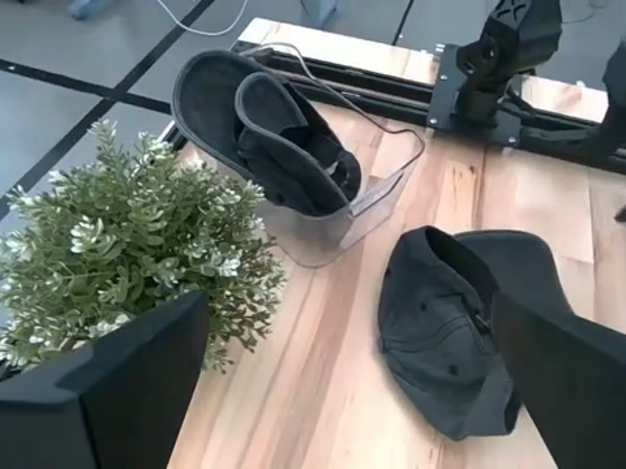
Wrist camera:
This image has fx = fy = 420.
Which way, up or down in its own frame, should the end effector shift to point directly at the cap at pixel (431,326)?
down
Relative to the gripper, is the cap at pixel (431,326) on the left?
no
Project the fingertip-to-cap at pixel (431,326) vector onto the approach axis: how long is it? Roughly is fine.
about 265mm
